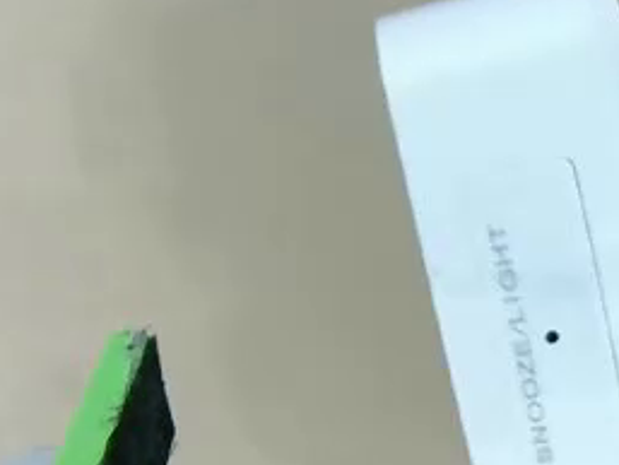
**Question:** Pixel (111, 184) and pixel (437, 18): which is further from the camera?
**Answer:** pixel (111, 184)

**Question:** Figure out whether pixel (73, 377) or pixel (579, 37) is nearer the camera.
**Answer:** pixel (579, 37)

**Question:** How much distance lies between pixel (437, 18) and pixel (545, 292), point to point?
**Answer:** 5.7 cm

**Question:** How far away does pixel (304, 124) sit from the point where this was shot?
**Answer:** 23.4 cm

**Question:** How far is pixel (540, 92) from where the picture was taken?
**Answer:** 15.6 cm

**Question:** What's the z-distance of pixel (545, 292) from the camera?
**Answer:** 15.9 cm

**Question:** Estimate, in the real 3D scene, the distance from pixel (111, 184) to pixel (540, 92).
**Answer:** 13.5 cm

